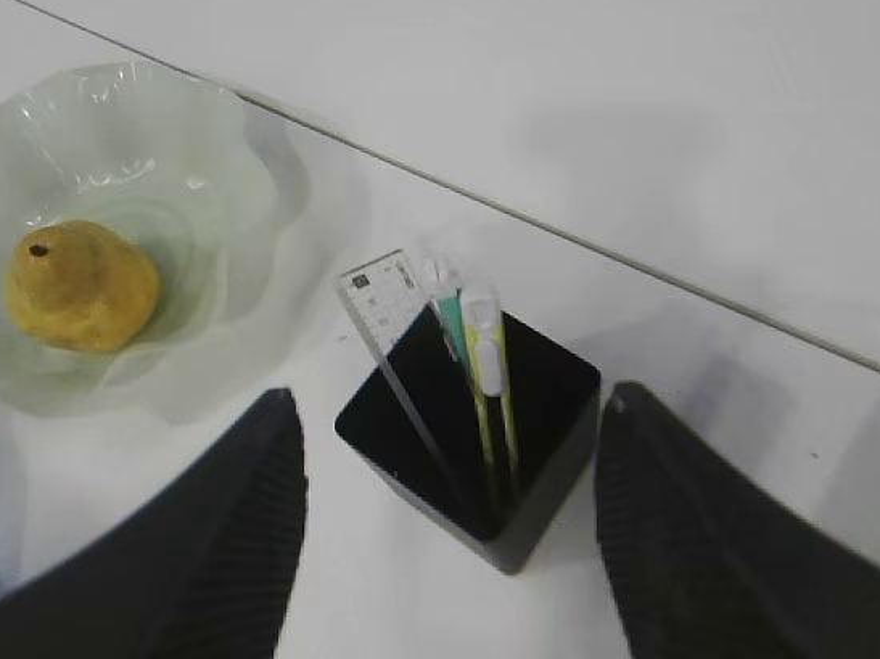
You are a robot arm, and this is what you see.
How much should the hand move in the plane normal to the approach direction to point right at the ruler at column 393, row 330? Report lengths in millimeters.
left by 17mm, down by 81mm
